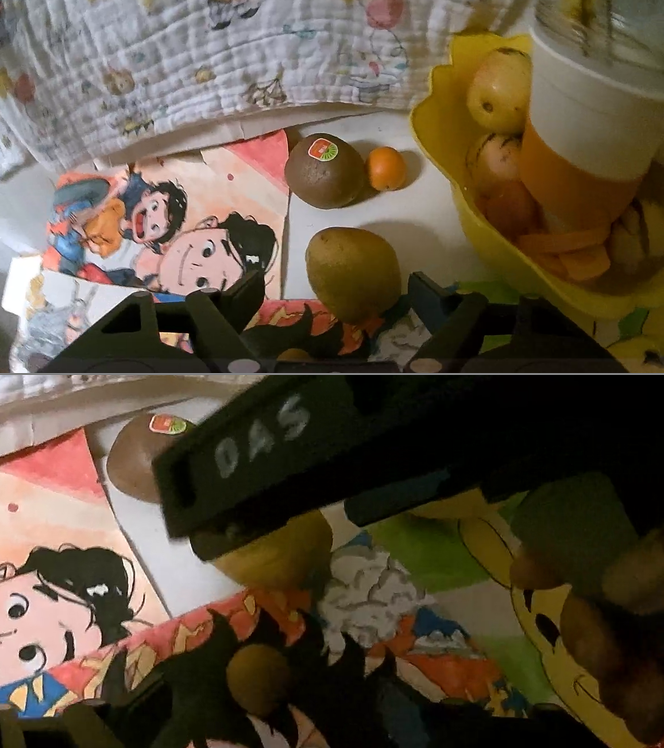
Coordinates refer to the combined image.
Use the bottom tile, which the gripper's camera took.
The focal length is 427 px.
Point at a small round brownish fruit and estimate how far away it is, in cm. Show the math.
Location: (259, 677)
Opposite edges: (234, 653), (283, 701)
Apparent size = √((283 − 234)² + (701 − 653)²) = 69 px
Real size ≈ 2.9 cm
Depth = focal length × real size ÷ apparent size = 427 × 2.9 ÷ 69 = 17.9 cm
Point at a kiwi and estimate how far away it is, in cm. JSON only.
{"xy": [136, 461], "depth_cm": 22.7}
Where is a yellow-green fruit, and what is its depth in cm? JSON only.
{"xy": [277, 552], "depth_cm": 19.5}
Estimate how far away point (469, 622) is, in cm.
22.8
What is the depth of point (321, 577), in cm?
23.4
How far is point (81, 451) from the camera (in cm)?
25.1
